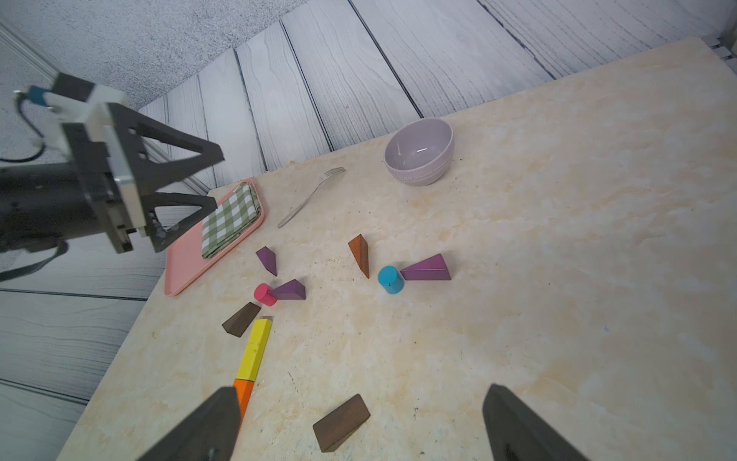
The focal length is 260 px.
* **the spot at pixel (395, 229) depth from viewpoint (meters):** 0.422
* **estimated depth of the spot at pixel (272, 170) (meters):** 0.721
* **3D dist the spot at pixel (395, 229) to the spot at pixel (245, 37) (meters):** 0.496
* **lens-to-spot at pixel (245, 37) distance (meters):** 0.537
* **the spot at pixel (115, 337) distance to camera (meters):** 0.629
